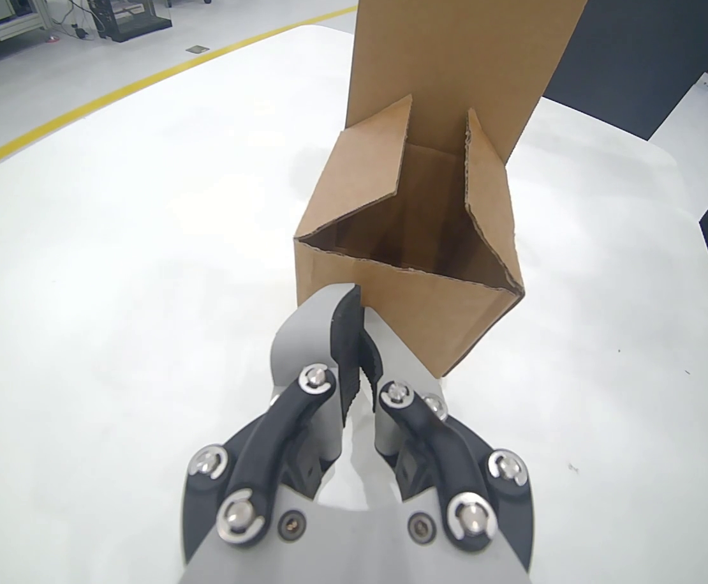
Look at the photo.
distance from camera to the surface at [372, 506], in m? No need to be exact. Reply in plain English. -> The estimated depth of the surface at [372, 506] from the camera is 0.13 m.
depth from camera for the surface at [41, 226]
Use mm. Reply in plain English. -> The surface at [41, 226] sits 203 mm from the camera.
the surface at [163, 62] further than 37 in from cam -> Yes.
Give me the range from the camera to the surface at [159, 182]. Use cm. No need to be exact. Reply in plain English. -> In this image, the depth of the surface at [159, 182] is roughly 24 cm.
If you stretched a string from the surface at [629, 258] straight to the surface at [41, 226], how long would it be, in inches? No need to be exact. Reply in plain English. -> The real-world distance between the surface at [629, 258] and the surface at [41, 226] is approximately 18 in.
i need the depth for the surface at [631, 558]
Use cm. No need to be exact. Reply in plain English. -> The surface at [631, 558] lies at roughly 12 cm from the camera.
